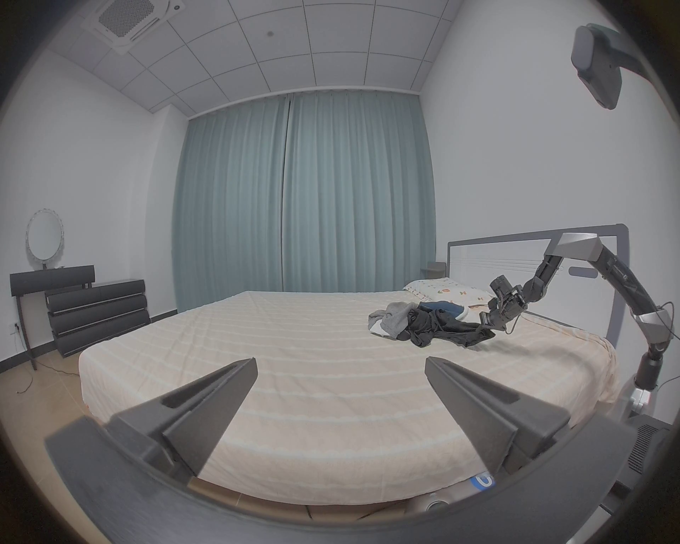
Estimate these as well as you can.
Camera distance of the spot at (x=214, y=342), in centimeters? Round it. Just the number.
60
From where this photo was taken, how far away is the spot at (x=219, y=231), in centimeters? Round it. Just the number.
192
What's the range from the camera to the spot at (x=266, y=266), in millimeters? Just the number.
1933
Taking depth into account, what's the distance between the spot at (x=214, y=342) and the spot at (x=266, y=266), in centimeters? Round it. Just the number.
141
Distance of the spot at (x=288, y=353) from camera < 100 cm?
Yep
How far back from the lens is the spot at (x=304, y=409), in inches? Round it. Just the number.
13
